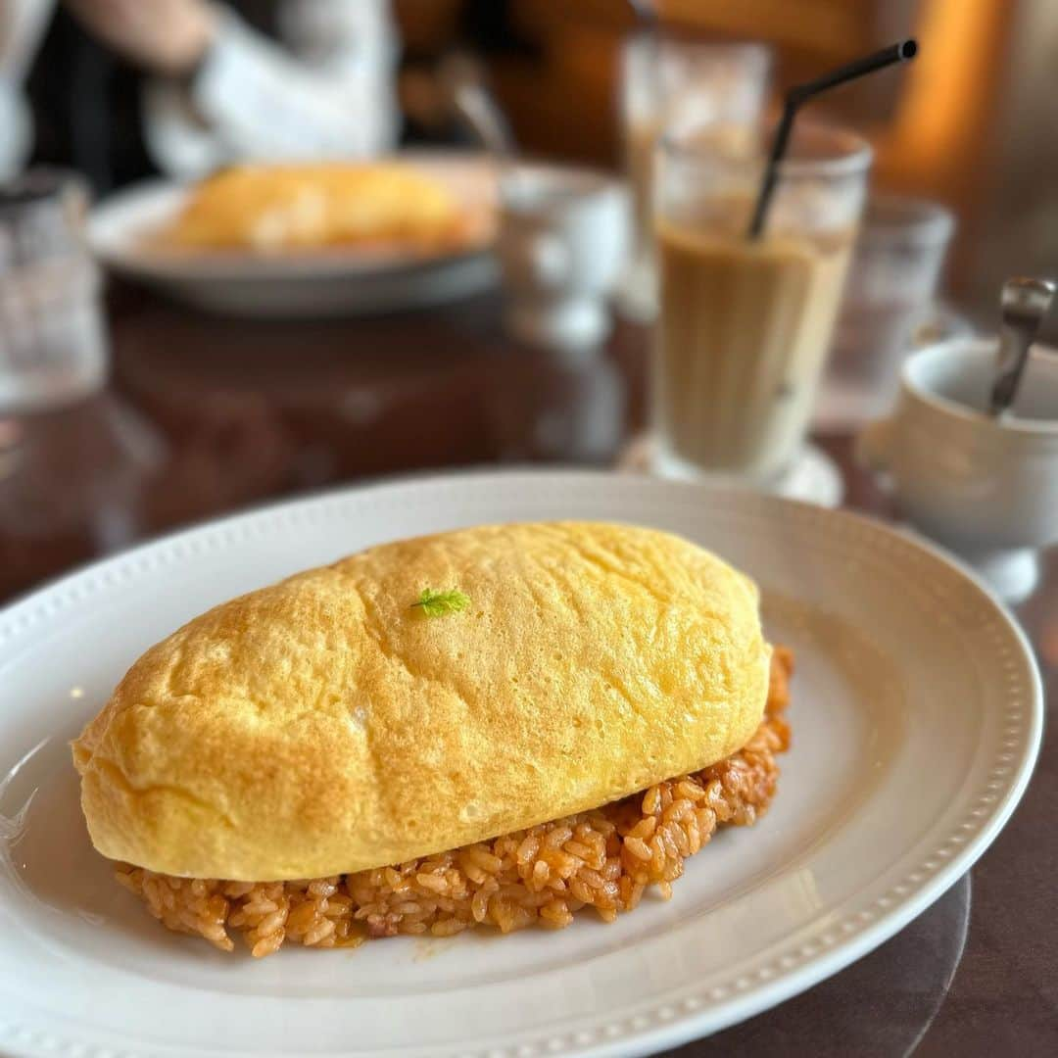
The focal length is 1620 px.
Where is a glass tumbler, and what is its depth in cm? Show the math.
Pixel: (748, 294)
Edges: (716, 472), (798, 122)
Apparent span = sqrt((798 - 716)**2 + (472 - 122)**2) = 359 px
Physical span ~ 14.6 cm
Distance from the camera = focal length * physical span / apparent span = 1620 * 14.6 / 359 = 65.9 cm
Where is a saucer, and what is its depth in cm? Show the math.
Pixel: (791, 485)
Edges: (619, 457), (843, 485)
Apparent span = sqrt((843 - 619)**2 + (485 - 457)**2) = 226 px
Physical span ~ 9.7 cm
Distance from the camera = focal length * physical span / apparent span = 1620 * 9.7 / 226 = 69.5 cm
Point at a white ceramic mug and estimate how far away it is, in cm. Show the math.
Pixel: (559, 251)
Edges: (559, 346), (562, 167)
Apparent span = sqrt((562 - 559)**2 + (346 - 167)**2) = 179 px
Physical span ~ 8.9 cm
Distance from the camera = focal length * physical span / apparent span = 1620 * 8.9 / 179 = 80.5 cm
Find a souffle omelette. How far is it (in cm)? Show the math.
Pixel: (438, 739)
Edges: (83, 807), (788, 670)
Apparent span = sqrt((788 - 83)**2 + (807 - 670)**2) = 718 px
Physical span ~ 21.2 cm
Distance from the camera = focal length * physical span / apparent span = 1620 * 21.2 / 718 = 47.8 cm
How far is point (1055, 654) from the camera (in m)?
0.58
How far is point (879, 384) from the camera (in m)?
0.78
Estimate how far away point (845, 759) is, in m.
0.52
